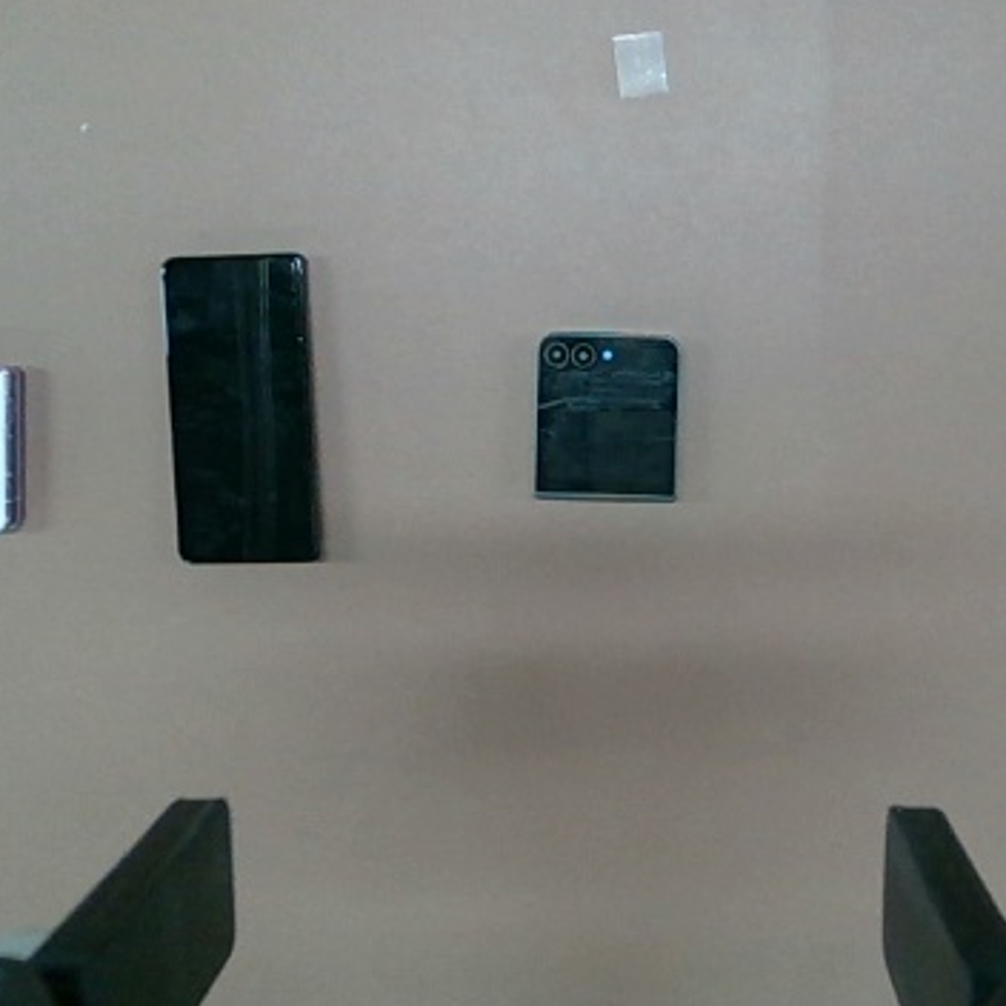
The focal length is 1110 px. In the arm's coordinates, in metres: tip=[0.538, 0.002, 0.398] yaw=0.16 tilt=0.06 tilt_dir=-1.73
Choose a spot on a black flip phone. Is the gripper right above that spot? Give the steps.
Black flip phone: pixel (238, 315)
Going straight down, the gripper lands at: (626, 423)
Gap right in the image ≈ -0.194 m
Gap up in the image ≈ 0.060 m
Image right, in the arm's axes = (cos(yaw), sin(yaw)) = (cos(0.16), sin(0.16)) = (0.987, 0.159)
Image up, in the arm's axes = (-sin(yaw), cos(yaw)) = (-0.159, 0.987)
Move = gap right * image right + gap up * image up = -0.194 * (0.987, 0.159) + 0.060 * (-0.159, 0.987) = (-0.201, 0.028) m
New position = tip + move = (0.538, 0.002) + (-0.201, 0.028) = (0.337, 0.030) m
Distance to move = sqrt((-0.201)^2 + 0.028^2) = 0.203 m
Lined up (within 0.02 m)? 0.203 >= 0.02, so no
